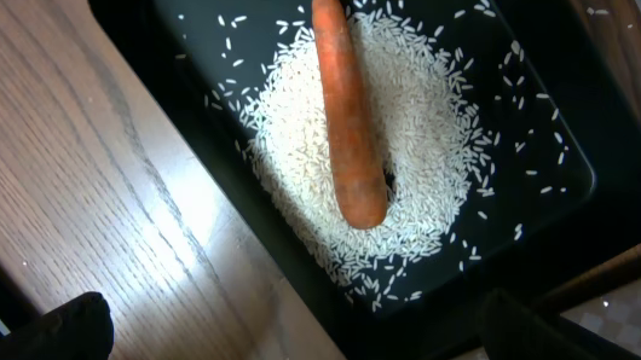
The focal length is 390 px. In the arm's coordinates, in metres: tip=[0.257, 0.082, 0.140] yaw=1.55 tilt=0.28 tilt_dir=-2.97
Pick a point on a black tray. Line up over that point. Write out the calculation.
Black tray: pixel (618, 196)
Spot straight below the gripper: (303, 184)
Error right in the image ≈ 0.176 m
Error up in the image ≈ 0.001 m
Image right, in the arm's axes = (cos(yaw), sin(yaw)) = (cos(1.55), sin(1.55)) = (0.021, 1.000)
Image up, in the arm's axes = (-sin(yaw), cos(yaw)) = (-1.000, 0.021)
Move = error right · image right + error up · image up = 0.176 · (0.021, 1.000) + 0.001 · (-1.000, 0.021) = (0.003, 0.176) m
Target = tip + move = (0.257, 0.082) + (0.003, 0.176) = (0.260, 0.258) m
Length of the move = √(0.003² + 0.176²) = 0.176 m
Lined up before moving (within 0.02 m)? 0.176 ≥ 0.02, so no
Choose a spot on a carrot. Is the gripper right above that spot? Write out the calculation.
Carrot: pixel (354, 158)
Spot straight below the gripper: (303, 184)
Error right in the image ≈ 0.028 m
Error up in the image ≈ 0.020 m
Image right, in the arm's axes = (cos(yaw), sin(yaw)) = (cos(1.55), sin(1.55)) = (0.021, 1.000)
Image up, in the arm's axes = (-sin(yaw), cos(yaw)) = (-1.000, 0.021)
Move = error right · image right + error up · image up = 0.028 · (0.021, 1.000) + 0.020 · (-1.000, 0.021) = (-0.019, 0.028) m
Target = tip + move = (0.257, 0.082) + (-0.019, 0.028) = (0.238, 0.110) m
Length of the move = √((-0.019)² + 0.028²) = 0.034 m
Lined up (within 0.02 m)? 0.034 ≥ 0.02, so no
